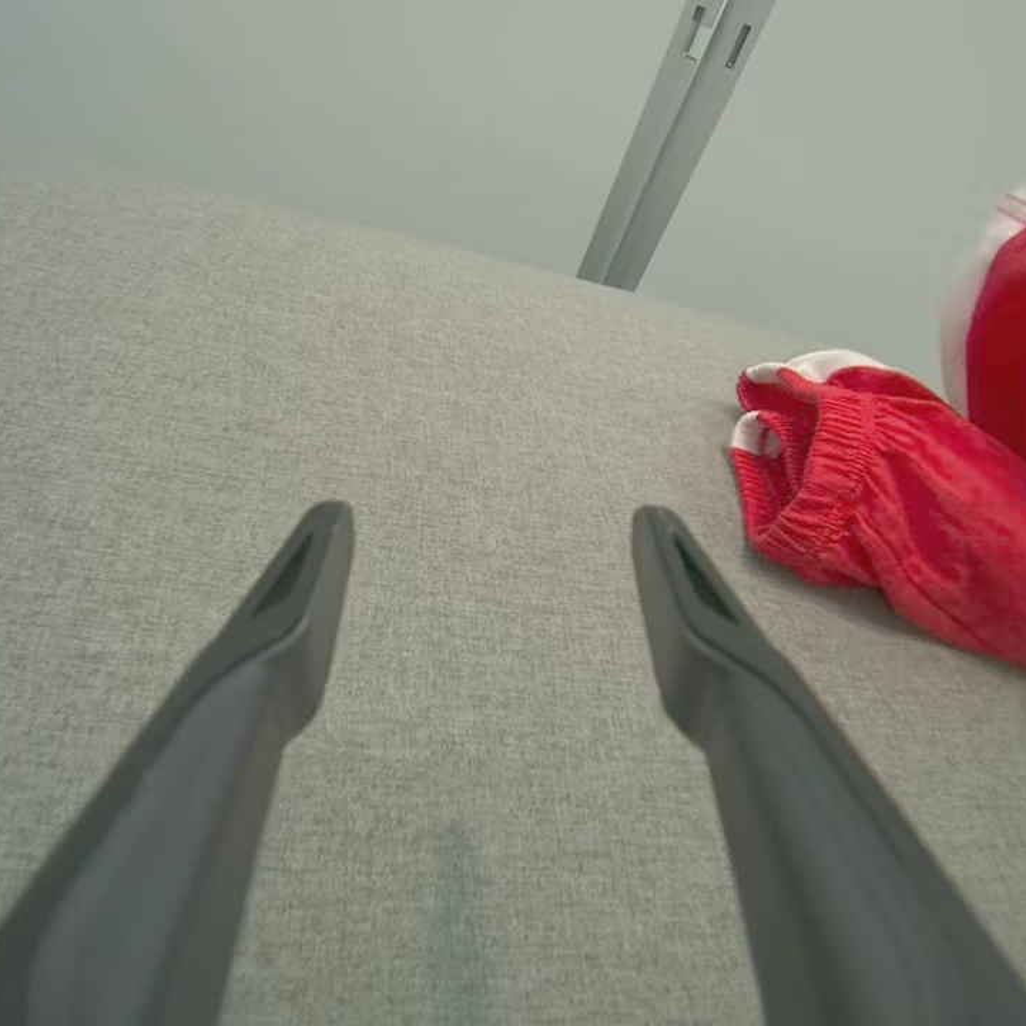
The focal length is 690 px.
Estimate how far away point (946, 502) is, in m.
0.218
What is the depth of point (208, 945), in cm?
6.1
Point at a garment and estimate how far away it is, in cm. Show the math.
Location: (895, 503)
Endpoints: (927, 630), (1005, 449)
Span in pixels = √((1005 - 927)² + (630 - 449)²) = 197 px
Actual span ≈ 6.7 cm
Distance from the camera = focal length × actual span / span in pixels = 690 × 6.7 / 197 = 23.5 cm
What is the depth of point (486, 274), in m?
0.379
